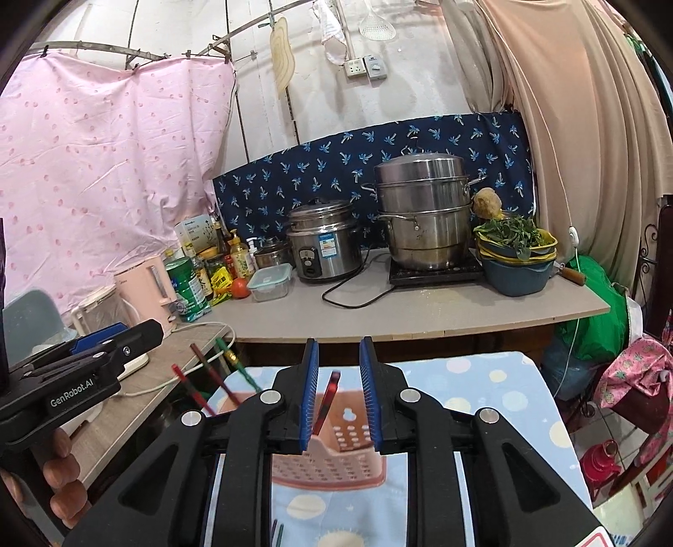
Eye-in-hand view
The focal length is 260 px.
the basket at x=337, y=459 range from camera (m): 0.24
lens-to-point x=428, y=336 distance (m): 0.54
distance between point x=252, y=142 and the basket at x=337, y=459 (m): 1.34
lens-to-dark red chopstick at x=326, y=404 distance (m): 0.20
the dark red chopstick at x=326, y=404–point x=475, y=214 distance (m): 0.79
3D distance between point x=227, y=258 and point x=482, y=204 (m): 0.99
point x=235, y=420 to point x=481, y=119 straight line (m): 1.15
range to point x=235, y=420 (m): 0.06
